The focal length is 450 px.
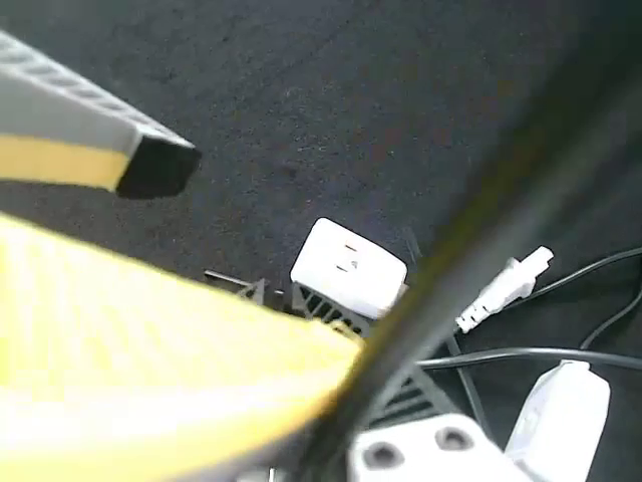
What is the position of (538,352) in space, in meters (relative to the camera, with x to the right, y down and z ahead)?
(0.098, 0.052, 0.201)

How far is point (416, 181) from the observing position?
25.9cm

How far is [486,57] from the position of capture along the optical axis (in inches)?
12.14

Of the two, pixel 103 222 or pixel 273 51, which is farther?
pixel 273 51

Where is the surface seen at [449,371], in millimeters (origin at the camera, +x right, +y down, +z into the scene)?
(61, 62, 207)

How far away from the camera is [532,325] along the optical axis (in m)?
0.22

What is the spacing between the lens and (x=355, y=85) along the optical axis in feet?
0.97

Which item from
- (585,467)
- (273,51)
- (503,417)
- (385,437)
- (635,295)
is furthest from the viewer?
(273,51)

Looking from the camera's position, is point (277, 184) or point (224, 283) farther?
point (277, 184)

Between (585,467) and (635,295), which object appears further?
(635,295)

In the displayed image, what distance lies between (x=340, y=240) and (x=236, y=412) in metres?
0.17

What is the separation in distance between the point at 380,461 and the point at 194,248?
7.28 inches

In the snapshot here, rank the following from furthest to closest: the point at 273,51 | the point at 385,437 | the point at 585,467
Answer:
the point at 273,51 → the point at 585,467 → the point at 385,437

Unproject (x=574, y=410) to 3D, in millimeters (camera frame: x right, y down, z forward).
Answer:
(99, 67, 175)

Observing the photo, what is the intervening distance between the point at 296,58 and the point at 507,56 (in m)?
0.14

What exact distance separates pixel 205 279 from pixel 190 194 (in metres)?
0.05

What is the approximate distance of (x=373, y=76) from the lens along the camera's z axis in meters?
0.30

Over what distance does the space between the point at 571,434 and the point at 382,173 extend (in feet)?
0.50

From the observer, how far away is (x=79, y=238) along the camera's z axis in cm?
24.3

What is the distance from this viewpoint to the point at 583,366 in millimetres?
191

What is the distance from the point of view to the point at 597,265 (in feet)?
0.76

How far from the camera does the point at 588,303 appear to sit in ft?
0.73

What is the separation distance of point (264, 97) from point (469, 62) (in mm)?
139
